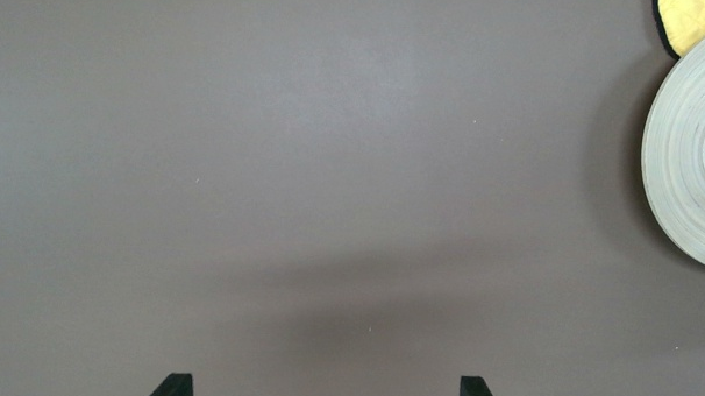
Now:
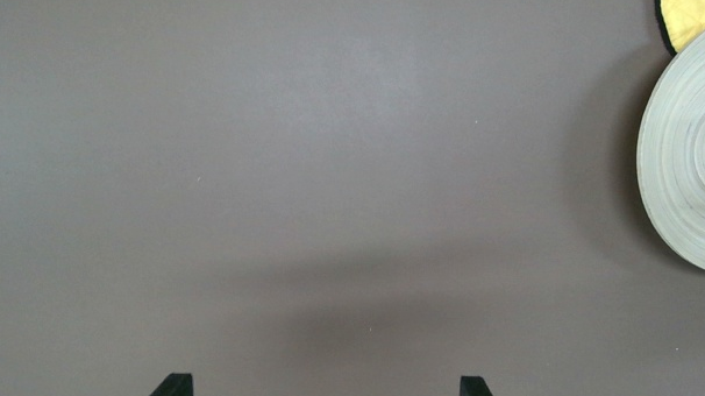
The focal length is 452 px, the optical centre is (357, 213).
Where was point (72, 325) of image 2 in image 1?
[73, 326]
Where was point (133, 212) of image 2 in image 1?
[133, 213]
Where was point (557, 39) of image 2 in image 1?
[556, 38]
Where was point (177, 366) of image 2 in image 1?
[177, 366]
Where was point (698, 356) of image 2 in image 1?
[700, 356]
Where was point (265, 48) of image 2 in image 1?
[264, 49]
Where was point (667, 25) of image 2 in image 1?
[664, 24]
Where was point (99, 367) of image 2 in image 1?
[100, 368]
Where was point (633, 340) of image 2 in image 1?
[634, 340]
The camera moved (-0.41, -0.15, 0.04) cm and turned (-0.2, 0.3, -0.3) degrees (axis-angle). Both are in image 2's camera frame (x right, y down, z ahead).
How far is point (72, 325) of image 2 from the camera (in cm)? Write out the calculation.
Same point in image 1: (73, 326)
Lens distortion: small
Without the rotation = (73, 326) rotated by (0.2, -0.3, 0.3) degrees = (69, 323)
Shift in x = 69 − 72 = -3 px, too small to triangulate
Depth by eye ≈ 56.9 cm
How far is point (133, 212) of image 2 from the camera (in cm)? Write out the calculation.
Same point in image 1: (133, 213)
Lens distortion: small
Without the rotation = (133, 213) rotated by (0.2, -0.3, 0.3) degrees = (130, 210)
Shift in x = 130 − 133 = -3 px, too small to triangulate
Depth by eye ≈ 55.1 cm
